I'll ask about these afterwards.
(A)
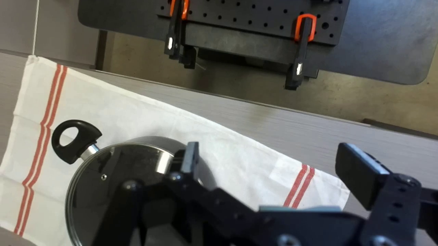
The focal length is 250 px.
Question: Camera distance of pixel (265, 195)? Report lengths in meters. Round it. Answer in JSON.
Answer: {"value_m": 0.46}

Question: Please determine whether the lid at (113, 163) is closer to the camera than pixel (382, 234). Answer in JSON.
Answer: {"value": false}

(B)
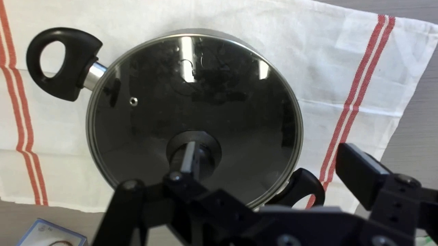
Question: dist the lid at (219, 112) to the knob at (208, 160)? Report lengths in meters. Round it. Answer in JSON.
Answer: {"value_m": 0.05}

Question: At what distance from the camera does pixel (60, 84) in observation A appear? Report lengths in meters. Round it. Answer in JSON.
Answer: {"value_m": 0.50}

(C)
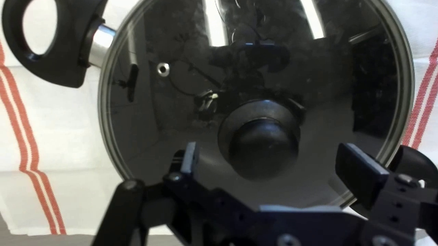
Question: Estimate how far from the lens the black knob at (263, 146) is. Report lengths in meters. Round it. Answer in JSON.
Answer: {"value_m": 0.15}

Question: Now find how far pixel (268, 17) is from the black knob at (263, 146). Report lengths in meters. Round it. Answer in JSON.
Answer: {"value_m": 0.09}

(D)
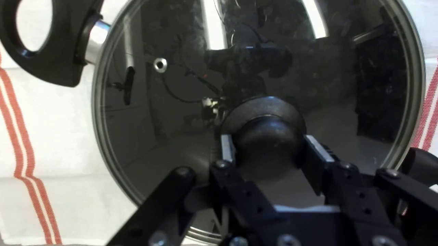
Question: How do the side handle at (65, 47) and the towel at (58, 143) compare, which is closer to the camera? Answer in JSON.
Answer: {"value": "side handle"}

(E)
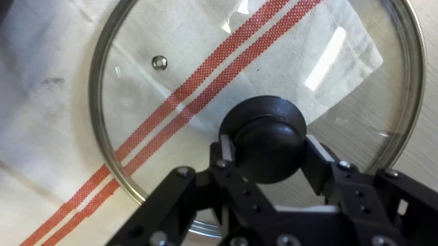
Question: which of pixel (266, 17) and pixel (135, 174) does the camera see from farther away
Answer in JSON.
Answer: {"value": "pixel (135, 174)"}

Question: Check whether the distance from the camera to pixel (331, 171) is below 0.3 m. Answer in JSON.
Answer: {"value": true}

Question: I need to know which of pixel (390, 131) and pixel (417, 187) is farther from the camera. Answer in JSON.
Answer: {"value": "pixel (390, 131)"}

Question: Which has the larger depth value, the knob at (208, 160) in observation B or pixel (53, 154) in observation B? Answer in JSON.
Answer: {"value": "pixel (53, 154) in observation B"}

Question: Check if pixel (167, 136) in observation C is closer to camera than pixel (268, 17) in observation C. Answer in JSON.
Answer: {"value": false}

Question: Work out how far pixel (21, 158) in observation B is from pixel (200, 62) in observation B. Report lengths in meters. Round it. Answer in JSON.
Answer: {"value_m": 0.38}

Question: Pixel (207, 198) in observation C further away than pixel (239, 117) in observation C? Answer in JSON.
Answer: {"value": false}

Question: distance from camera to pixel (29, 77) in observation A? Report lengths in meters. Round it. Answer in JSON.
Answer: {"value_m": 0.51}

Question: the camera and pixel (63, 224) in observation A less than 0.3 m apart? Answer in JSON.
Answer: {"value": false}

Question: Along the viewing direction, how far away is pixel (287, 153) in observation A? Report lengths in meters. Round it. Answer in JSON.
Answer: {"value_m": 0.44}

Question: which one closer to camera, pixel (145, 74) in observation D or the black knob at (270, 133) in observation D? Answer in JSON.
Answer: {"value": "black knob at (270, 133) in observation D"}

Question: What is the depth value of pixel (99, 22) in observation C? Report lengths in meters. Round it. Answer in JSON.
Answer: {"value_m": 0.19}

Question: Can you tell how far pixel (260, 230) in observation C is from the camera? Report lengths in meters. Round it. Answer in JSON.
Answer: {"value_m": 0.08}

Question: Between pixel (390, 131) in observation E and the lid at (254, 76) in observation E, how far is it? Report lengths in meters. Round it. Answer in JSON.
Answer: {"value_m": 0.12}

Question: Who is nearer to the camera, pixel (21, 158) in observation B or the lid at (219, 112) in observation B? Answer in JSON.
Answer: {"value": "lid at (219, 112) in observation B"}

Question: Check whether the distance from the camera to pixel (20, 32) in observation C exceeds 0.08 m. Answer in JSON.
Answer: {"value": true}

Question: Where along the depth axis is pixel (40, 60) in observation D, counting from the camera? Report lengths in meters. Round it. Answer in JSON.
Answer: {"value_m": 0.18}

